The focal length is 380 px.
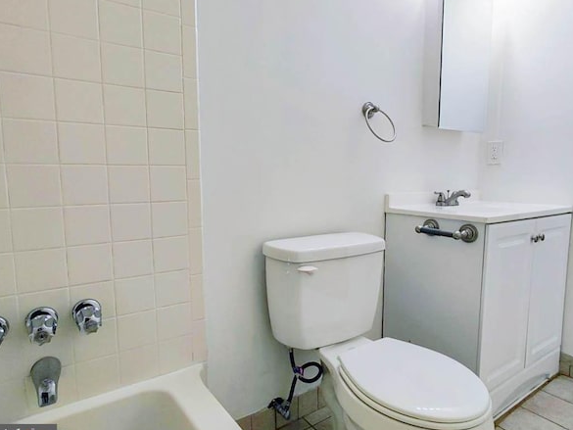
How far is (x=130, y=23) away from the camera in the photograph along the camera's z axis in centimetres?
93

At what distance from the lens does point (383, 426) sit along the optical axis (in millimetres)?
961

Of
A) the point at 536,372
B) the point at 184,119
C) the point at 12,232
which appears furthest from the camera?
the point at 536,372

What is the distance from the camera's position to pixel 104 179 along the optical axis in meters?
0.93

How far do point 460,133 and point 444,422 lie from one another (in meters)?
1.55

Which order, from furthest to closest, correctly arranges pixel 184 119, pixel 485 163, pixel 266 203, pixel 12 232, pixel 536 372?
1. pixel 485 163
2. pixel 536 372
3. pixel 266 203
4. pixel 184 119
5. pixel 12 232

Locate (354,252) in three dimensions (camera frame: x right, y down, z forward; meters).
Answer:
(0.24, 0.13, 1.34)

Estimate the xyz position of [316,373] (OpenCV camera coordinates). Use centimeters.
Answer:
(13, 67, 160)

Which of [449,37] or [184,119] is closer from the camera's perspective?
[184,119]

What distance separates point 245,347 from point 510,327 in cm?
108

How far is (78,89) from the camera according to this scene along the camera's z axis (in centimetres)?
88

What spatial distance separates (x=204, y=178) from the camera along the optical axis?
1243 millimetres

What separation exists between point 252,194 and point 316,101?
0.46m

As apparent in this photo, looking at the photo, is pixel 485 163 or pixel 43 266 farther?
pixel 485 163

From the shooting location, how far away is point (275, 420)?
1494 millimetres

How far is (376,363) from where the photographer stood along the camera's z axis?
44.5 inches

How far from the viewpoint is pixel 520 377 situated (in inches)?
63.3

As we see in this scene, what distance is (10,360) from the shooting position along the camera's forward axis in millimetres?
870

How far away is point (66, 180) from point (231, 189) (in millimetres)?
530

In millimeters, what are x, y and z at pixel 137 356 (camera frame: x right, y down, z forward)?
(-394, 375, 1010)

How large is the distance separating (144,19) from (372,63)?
1.01 meters

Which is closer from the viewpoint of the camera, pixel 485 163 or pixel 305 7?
pixel 305 7

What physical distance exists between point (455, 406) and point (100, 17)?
127 cm
